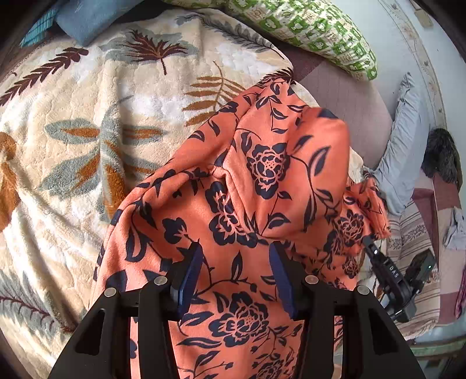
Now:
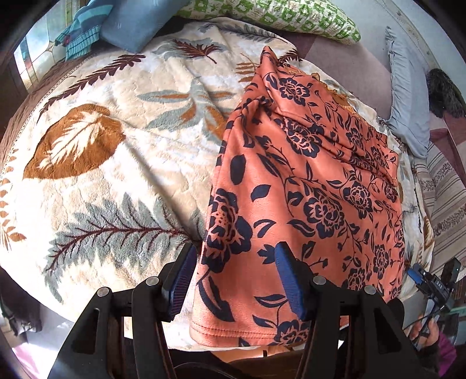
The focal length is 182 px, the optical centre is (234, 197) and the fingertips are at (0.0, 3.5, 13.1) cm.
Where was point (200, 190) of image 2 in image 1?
[85, 292]
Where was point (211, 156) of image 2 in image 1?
[96, 254]
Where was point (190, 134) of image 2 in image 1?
[80, 207]
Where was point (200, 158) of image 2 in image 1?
[85, 252]
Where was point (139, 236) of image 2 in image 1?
[41, 316]
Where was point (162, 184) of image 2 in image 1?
[51, 274]
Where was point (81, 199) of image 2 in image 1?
out of view
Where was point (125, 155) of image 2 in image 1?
[17, 230]
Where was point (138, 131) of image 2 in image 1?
[28, 195]
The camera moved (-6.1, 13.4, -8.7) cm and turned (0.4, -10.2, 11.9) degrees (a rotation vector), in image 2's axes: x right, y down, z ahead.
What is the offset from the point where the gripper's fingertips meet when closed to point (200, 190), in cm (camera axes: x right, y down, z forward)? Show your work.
Match in image 1: (85, 292)
Lens distortion: too large to triangulate
Depth by eye ≈ 23.2 cm
Right of the camera = (x − centre x) × depth ÷ focal length = (200 − 234) × 23.2 ÷ 182 = -4.3 cm
Down from the camera = (y − centre y) × depth ÷ focal length = (190 − 197) × 23.2 ÷ 182 = -0.9 cm
From the fingertips = (right, down, depth) − fingertips = (-4.3, -0.9, 23.2) − (0.0, 3.5, 13.1) = (-4.3, -4.4, 10.1) cm
Would the fingertips close on that exact spot? no
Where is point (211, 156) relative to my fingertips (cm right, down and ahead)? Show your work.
Match in image 1: (96, 254)
Lens distortion: too large to triangulate
Depth by eye ≈ 25.2 cm
Right of the camera = (x − centre x) × depth ÷ focal length = (211 − 234) × 25.2 ÷ 182 = -3.2 cm
Down from the camera = (y − centre y) × depth ÷ focal length = (156 − 197) × 25.2 ÷ 182 = -5.7 cm
From the fingertips = (right, down, depth) − fingertips = (-3.2, -5.7, 25.2) − (0.0, 3.5, 13.1) = (-3.2, -9.2, 12.1) cm
Would the fingertips close on that exact spot? no
